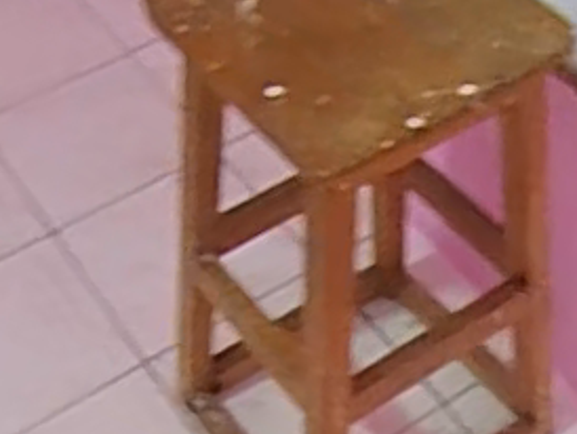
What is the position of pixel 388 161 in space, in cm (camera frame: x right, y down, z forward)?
(8.3, -4.7, 99.0)

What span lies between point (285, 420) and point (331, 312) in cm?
53.9

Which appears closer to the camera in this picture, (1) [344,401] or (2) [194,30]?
(2) [194,30]

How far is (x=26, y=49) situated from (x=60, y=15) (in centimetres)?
8.9

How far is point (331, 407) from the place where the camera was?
1.243 metres

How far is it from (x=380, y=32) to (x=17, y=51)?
1.278 m

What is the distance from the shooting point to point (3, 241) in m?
1.925

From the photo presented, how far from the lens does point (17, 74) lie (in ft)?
7.227

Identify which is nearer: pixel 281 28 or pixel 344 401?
pixel 281 28

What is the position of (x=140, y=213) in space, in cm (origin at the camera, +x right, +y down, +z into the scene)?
(-22.3, -0.5, 179.5)

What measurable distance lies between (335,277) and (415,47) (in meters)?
0.219

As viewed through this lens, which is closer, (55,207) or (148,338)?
(148,338)

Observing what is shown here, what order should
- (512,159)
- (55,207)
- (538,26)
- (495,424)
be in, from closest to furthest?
(538,26)
(512,159)
(495,424)
(55,207)

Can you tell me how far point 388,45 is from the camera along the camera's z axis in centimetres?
105.8

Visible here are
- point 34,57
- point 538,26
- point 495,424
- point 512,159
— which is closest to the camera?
point 538,26

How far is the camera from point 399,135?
98.1 cm

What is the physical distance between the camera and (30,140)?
1.963 m

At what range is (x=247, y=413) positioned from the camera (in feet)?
5.312

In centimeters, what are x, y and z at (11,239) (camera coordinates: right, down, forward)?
(-44.8, 3.6, 193.6)

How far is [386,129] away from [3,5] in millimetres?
1377

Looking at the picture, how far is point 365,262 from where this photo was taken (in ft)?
5.433

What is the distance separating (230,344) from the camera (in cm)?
154.9

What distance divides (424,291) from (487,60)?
0.704 meters
